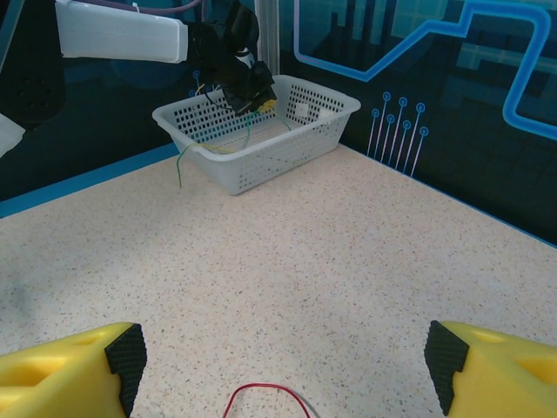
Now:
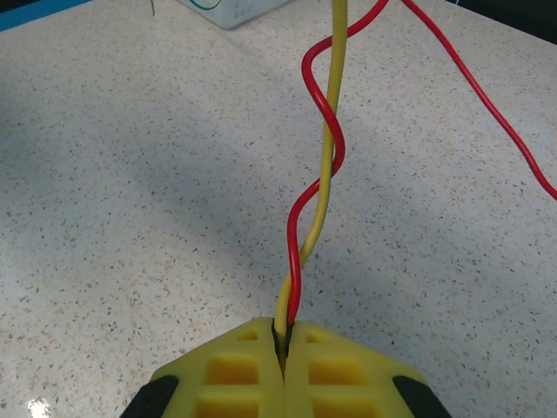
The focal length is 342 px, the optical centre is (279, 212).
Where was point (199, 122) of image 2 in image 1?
[204, 272]
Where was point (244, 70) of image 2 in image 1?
[242, 230]
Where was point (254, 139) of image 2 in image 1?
[242, 289]
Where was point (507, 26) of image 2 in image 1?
[447, 196]
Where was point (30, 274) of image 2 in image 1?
hidden
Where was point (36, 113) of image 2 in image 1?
[87, 260]
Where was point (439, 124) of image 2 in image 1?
[385, 280]
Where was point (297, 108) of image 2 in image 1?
[278, 263]
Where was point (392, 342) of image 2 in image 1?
out of view
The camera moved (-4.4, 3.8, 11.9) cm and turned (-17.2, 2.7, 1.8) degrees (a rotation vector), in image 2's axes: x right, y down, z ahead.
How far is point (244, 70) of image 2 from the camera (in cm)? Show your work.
In image 1: (242, 230)
Lens distortion: small
With the camera's turn undone = (242, 230) rotated by (17.2, -2.7, -1.8) degrees = (223, 127)
Parallax in y = 127 - 70 = 57 px
Pixels from centre = 127 - 212 = -85 px
Depth = (focal length * move down - pixels from centre * move ahead) / parallax = (342 * 3.8 - (-85) * 11.9) / 57 = (1299.6 - (-1011.5)) / 57 = 2311.1 / 57 = 40.5 cm
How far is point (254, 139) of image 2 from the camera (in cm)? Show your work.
In image 1: (242, 289)
Lens distortion: small
With the camera's turn undone = (242, 289) rotated by (17.2, -2.7, -1.8) degrees = (227, 187)
Parallax in y = 187 - 139 = 48 px
Pixels from centre = 187 - 212 = -25 px
Depth = (focal length * move down - pixels from centre * move ahead) / parallax = (342 * 3.8 - (-25) * 11.9) / 48 = (1299.6 - (-297.5)) / 48 = 1597.1 / 48 = 33.3 cm
